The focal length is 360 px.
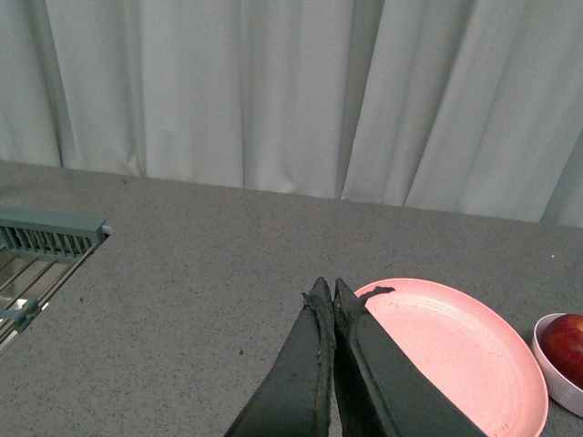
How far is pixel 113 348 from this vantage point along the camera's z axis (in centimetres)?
41.2

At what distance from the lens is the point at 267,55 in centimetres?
60.6

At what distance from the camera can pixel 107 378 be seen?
1.250ft

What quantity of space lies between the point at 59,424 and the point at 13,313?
0.196 m

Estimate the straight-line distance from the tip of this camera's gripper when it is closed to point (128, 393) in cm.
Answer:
35.6

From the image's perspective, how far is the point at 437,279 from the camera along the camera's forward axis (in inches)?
21.48

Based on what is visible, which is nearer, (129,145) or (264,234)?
(264,234)

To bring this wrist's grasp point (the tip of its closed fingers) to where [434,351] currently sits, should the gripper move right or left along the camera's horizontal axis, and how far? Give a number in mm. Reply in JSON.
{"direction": "right", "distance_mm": 160}

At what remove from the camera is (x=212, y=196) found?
706 millimetres

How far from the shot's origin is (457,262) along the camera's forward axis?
0.586 meters

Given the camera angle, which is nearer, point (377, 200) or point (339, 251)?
point (339, 251)

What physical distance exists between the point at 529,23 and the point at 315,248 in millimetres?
468

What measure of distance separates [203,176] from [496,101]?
54.9 centimetres

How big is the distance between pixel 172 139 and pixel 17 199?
0.299m

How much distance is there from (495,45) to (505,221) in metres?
0.330

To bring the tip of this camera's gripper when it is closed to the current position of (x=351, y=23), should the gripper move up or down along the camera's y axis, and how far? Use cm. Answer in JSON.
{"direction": "up", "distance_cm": 33.0}

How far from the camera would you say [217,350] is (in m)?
0.416

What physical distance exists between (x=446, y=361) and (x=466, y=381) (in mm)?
27

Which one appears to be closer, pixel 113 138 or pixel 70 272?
pixel 70 272

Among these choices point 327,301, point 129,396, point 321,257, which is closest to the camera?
point 327,301

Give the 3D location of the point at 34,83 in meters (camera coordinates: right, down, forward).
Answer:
(-0.486, -0.267, 0.682)

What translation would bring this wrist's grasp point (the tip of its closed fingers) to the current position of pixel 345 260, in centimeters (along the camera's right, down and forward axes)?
(7.5, 3.9, 46.8)

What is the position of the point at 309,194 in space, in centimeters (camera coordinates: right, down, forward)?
(3.7, -6.0, 73.2)

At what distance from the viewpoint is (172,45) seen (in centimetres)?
60.8

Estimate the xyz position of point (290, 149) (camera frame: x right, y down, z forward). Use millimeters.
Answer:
(-2, -141, 689)

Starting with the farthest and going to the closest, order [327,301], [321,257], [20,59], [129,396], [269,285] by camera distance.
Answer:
[20,59] → [321,257] → [269,285] → [129,396] → [327,301]

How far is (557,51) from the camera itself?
1.811ft
